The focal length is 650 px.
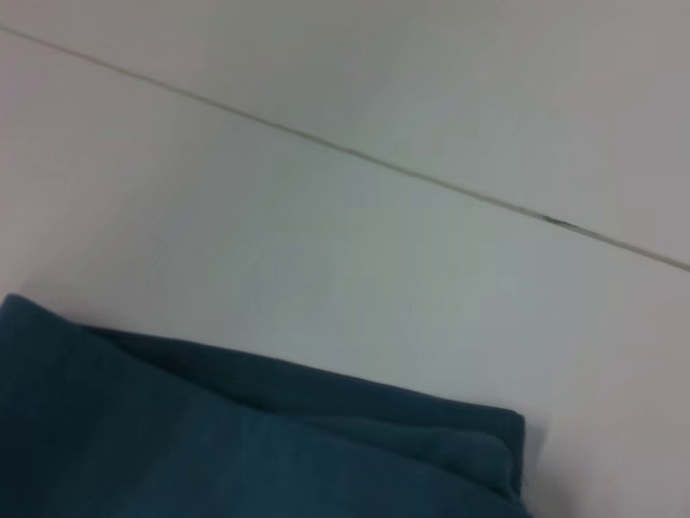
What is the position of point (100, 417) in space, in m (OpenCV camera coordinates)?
(-0.100, 0.063, 0.264)

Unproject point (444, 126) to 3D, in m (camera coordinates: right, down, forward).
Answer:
(0.051, -0.074, 0.361)

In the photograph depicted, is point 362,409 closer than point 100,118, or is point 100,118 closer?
point 362,409

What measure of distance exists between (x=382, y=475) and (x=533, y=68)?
254 millimetres

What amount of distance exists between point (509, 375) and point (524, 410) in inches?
0.64

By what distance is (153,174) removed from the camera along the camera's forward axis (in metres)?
0.35

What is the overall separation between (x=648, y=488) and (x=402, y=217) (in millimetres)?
158

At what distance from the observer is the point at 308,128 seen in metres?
0.37

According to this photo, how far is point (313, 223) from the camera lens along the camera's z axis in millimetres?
328

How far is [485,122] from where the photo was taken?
1.184 ft

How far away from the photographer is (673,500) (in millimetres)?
245

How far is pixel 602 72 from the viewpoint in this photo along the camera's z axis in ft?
1.24

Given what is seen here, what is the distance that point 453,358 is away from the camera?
0.28 meters

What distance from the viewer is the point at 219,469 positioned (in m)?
0.26

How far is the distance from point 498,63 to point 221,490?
0.28 meters

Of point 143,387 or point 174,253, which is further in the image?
point 174,253

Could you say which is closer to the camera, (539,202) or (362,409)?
(362,409)
